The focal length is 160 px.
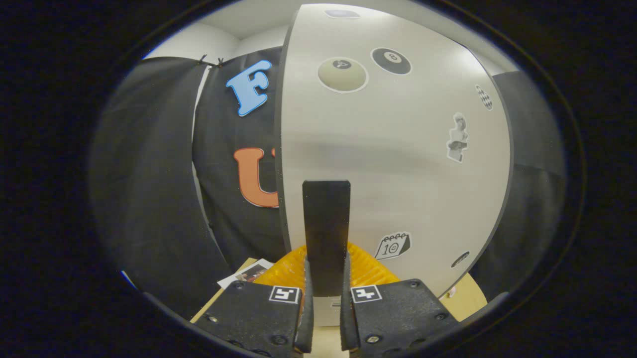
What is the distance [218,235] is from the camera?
0.693 meters

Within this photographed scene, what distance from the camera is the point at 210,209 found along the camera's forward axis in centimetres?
68.2

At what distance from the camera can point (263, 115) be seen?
584 mm

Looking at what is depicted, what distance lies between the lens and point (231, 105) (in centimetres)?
58.5

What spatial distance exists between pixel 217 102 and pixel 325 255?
88.8cm

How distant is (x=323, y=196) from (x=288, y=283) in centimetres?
6.9

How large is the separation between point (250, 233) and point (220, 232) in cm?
19.9

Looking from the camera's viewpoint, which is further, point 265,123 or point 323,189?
point 265,123

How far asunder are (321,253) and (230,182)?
2.167 ft

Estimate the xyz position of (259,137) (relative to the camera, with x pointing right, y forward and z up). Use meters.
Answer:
(-0.257, 0.597, 0.222)

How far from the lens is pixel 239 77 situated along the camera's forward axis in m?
0.558

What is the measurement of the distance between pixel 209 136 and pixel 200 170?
19.3 cm

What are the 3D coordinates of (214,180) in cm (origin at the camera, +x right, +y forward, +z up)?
(-50.4, 63.8, 2.6)

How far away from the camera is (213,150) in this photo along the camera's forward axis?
618mm

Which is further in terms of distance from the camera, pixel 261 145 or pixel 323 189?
pixel 261 145

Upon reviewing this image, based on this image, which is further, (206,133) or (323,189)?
(206,133)

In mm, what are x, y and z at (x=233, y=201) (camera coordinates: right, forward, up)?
(-395, 645, -79)

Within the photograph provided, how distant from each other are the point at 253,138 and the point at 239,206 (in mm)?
338

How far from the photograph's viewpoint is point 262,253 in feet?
2.196

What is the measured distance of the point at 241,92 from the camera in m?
0.572

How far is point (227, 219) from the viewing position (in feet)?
2.192
